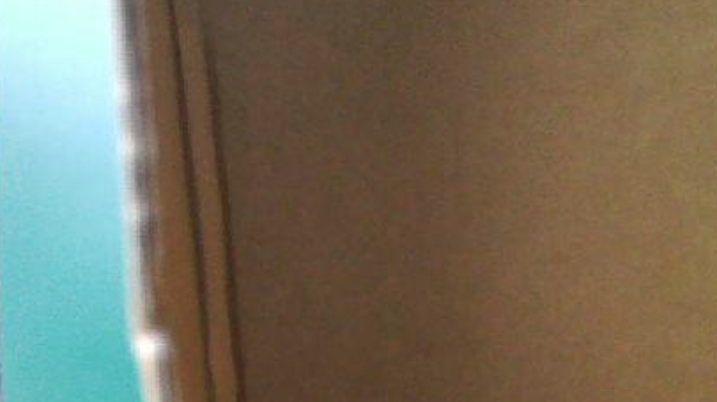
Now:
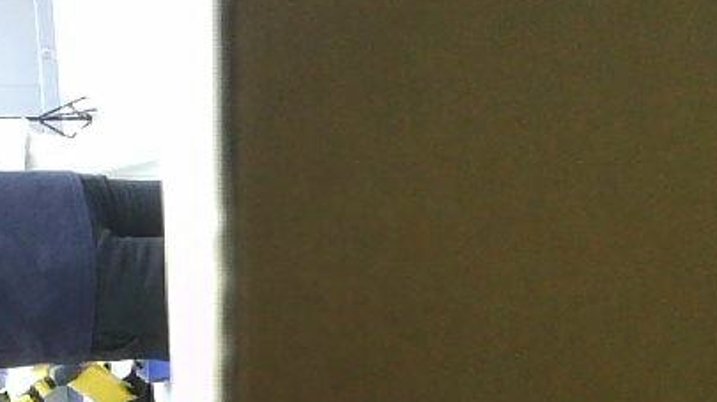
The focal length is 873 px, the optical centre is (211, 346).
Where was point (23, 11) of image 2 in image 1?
out of view
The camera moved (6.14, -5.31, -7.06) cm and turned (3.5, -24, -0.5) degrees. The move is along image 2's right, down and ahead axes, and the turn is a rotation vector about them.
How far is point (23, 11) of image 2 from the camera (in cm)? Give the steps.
Match in image 1: out of view, so can't triangulate
Estimated depth ≈ 471.3 cm
